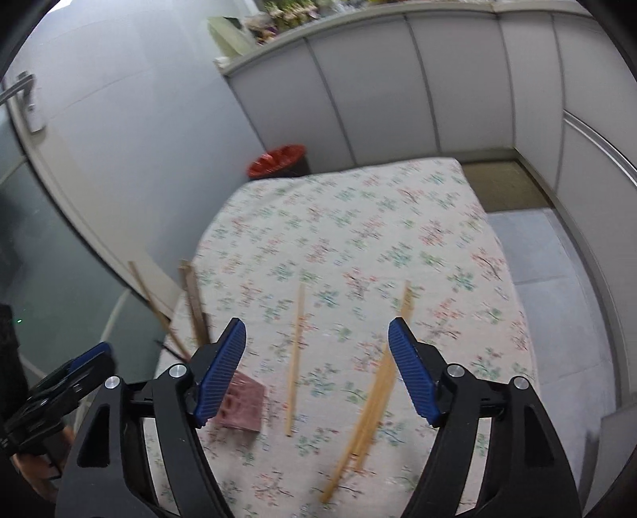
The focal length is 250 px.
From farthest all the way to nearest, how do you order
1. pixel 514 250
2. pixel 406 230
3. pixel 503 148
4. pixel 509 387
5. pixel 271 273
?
pixel 503 148 > pixel 514 250 > pixel 271 273 > pixel 406 230 > pixel 509 387

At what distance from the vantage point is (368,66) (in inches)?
28.19

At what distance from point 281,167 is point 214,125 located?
328mm

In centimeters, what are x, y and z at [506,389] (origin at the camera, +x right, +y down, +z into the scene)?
(7.0, 4.8, 6.2)

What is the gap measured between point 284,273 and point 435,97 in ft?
3.016

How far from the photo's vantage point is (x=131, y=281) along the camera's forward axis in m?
0.384

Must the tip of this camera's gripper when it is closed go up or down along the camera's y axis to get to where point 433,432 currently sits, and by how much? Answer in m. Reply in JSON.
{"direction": "down", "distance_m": 0.142}

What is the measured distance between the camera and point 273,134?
1.029m

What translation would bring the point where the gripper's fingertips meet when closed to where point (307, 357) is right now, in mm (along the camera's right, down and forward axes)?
(-15, 93, 182)

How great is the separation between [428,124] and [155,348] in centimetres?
120.0

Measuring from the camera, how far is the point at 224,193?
2.774 feet

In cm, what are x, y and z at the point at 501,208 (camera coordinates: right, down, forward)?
(67.9, -19.3, 71.1)

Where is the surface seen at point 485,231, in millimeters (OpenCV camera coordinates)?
(266, -46, 325)

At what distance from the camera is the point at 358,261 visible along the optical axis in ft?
1.274

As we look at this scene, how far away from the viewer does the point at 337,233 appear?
450 millimetres

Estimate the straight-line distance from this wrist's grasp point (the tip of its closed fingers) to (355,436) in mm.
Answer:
184

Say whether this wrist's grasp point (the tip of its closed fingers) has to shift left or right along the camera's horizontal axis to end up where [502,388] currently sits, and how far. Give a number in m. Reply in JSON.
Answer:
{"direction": "right", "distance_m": 0.067}

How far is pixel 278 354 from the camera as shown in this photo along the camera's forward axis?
330 mm

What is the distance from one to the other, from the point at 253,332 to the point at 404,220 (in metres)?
0.316

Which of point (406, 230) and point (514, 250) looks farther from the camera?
point (514, 250)

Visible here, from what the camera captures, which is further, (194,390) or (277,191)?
(277,191)

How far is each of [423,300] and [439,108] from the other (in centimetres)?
90.0

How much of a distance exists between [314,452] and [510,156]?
4.290ft

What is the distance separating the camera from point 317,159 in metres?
1.099

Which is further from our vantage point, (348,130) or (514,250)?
(348,130)

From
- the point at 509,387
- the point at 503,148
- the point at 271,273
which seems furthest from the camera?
the point at 503,148

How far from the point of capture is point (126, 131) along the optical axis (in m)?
0.447
